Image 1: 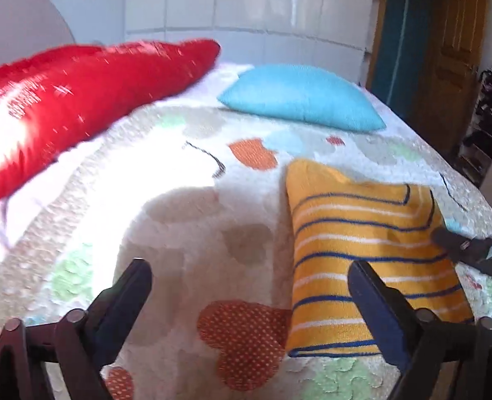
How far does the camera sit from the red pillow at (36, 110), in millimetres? Around 357 mm.
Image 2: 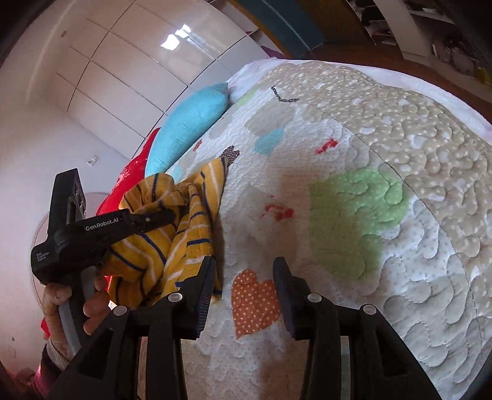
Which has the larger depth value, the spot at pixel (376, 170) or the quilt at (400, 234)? The spot at pixel (376, 170).
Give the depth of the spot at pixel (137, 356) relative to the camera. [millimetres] Around 49 mm.
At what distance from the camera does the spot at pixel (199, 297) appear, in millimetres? Around 81 mm.
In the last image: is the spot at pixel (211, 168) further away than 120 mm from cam Yes.
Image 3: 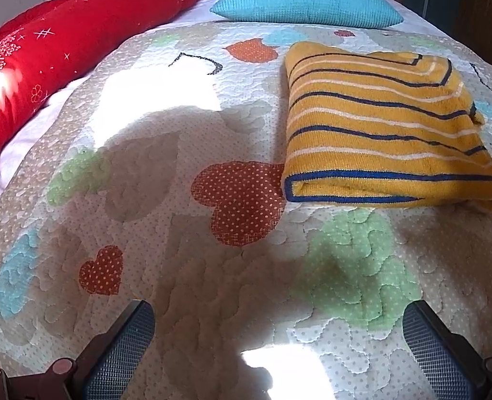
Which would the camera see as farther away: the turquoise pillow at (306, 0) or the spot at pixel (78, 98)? The turquoise pillow at (306, 0).
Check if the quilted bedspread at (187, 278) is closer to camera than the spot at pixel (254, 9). Yes.
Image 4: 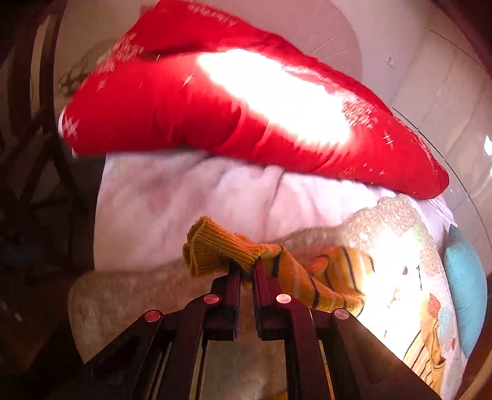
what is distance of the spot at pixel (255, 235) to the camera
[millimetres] Around 230 mm.
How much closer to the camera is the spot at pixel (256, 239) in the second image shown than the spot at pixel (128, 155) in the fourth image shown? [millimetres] 52 mm.
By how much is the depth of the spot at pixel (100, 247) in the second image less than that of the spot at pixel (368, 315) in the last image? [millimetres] 44 mm.
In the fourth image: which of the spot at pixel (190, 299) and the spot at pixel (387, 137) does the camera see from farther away The spot at pixel (387, 137).
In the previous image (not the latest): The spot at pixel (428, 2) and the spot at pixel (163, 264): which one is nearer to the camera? The spot at pixel (163, 264).
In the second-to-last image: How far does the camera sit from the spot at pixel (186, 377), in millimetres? Around 155 mm.
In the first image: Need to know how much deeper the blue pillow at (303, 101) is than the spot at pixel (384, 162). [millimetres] Around 107 mm.
